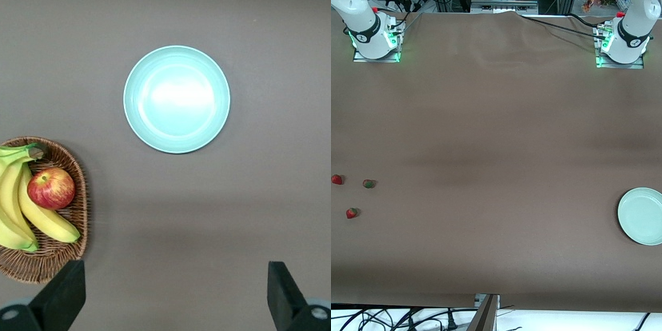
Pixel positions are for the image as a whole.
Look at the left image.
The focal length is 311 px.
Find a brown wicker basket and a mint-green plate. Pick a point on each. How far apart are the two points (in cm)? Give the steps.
Brown wicker basket: at (43, 259), depth ≈ 60.3 cm
Mint-green plate: at (177, 99), depth ≈ 58.7 cm
Offset across the image ≈ 40.8 cm
Depth offset = 60.3 − 58.7 = 1.6 cm
Distance = √(offset across the image² + depth offset²) = √(40.8² + 1.6²) = 40.8 cm
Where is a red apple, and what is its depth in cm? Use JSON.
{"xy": [51, 188], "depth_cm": 53.2}
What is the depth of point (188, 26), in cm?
58.9
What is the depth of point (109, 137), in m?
0.600
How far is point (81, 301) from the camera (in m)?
0.147
